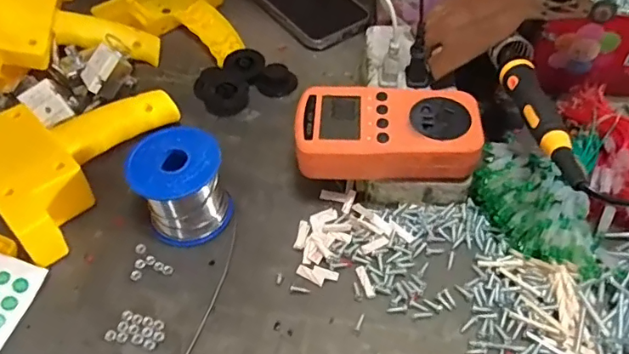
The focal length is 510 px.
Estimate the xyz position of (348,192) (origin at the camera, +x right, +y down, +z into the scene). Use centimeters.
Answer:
(2.7, 1.2, 39.6)

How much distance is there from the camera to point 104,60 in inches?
17.69

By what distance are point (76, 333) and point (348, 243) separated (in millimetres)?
190

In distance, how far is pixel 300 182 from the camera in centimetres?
40.6

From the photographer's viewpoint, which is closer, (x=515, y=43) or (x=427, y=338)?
(x=427, y=338)

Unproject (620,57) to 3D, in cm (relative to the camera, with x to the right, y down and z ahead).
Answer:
(25.2, -9.9, 42.4)

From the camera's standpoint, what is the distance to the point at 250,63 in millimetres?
478

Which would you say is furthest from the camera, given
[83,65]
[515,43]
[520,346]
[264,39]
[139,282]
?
[264,39]

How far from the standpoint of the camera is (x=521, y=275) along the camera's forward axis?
350 millimetres

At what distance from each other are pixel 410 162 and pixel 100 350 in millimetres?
236

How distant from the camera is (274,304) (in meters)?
0.346

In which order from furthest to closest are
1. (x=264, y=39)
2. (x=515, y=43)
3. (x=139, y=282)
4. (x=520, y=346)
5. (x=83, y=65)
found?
(x=264, y=39), (x=83, y=65), (x=515, y=43), (x=139, y=282), (x=520, y=346)

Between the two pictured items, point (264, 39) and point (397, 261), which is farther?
point (264, 39)

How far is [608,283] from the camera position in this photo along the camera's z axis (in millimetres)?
342

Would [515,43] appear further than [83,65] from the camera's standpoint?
No

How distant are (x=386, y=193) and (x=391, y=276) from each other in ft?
0.209

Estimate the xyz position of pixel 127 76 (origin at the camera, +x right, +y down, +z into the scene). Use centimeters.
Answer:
(-16.9, -9.1, 46.4)

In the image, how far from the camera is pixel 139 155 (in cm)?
35.0

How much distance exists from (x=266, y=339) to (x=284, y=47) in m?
0.299

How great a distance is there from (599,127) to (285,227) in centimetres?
25.8

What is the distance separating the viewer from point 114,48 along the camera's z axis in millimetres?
464

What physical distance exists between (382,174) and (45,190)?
23.6 centimetres

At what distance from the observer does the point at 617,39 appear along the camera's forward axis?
0.412 meters
